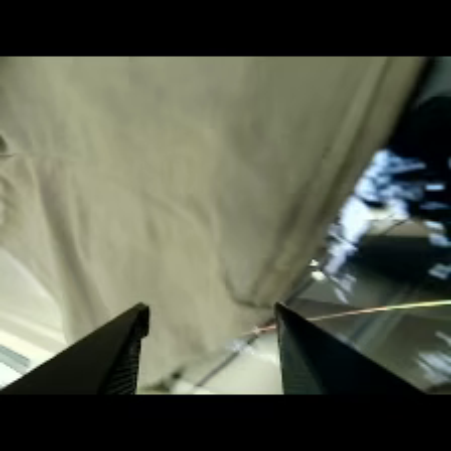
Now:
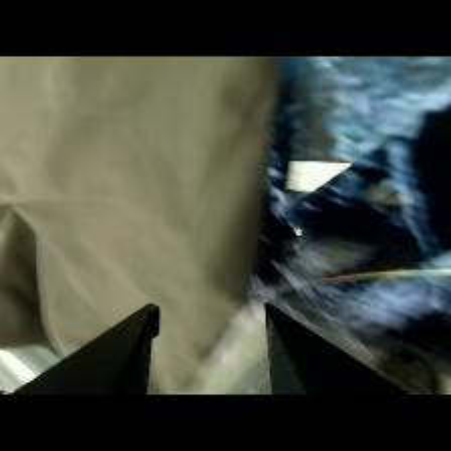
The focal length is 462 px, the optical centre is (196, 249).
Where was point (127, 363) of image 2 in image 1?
on the gripper
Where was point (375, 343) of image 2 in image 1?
on the gripper
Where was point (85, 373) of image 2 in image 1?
on the gripper
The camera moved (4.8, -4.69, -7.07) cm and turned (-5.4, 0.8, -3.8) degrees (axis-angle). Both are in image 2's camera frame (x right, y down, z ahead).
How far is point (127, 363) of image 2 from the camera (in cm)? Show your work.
In image 1: it moves with the camera, so can't triangulate
Depth ≈ 13.1 cm
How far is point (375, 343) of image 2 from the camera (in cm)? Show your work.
In image 1: it moves with the camera, so can't triangulate
Depth ≈ 19.9 cm
